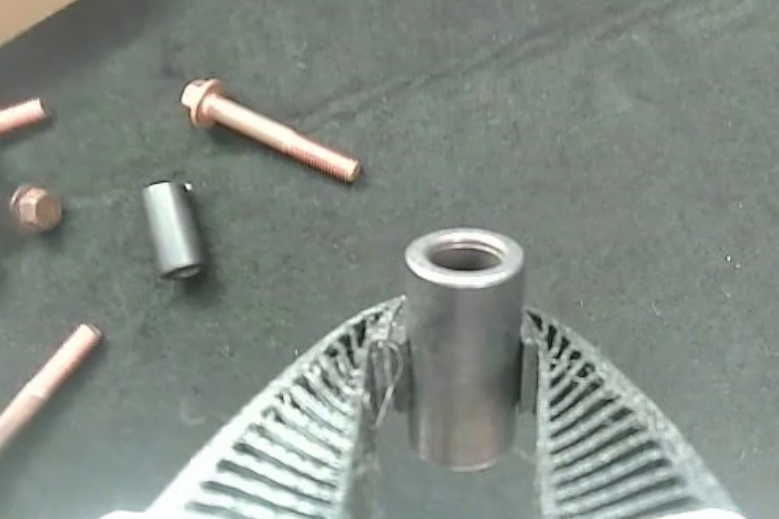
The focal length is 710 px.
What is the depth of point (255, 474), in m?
0.088
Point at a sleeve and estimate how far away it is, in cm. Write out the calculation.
Position in the image: (463, 349)
Endpoints: (458, 471), (462, 228)
Span in pixels = √((462 − 458)² + (471 − 228)²) = 243 px
Real span ≈ 4.2 cm
Depth = focal length × real span / span in pixels = 710 × 4.2 / 243 = 12.3 cm
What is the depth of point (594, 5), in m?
0.288
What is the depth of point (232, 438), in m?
0.092
